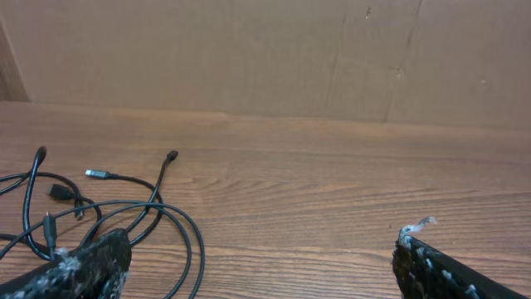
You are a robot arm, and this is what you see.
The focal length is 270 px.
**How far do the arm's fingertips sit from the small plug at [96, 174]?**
0.372 m

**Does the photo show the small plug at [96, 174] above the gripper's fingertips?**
yes

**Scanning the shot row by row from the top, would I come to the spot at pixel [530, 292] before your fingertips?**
no

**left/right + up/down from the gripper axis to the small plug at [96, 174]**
left 0.241 m, down 0.125 m

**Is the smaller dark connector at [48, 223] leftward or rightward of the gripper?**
left

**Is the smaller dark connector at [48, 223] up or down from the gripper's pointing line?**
down

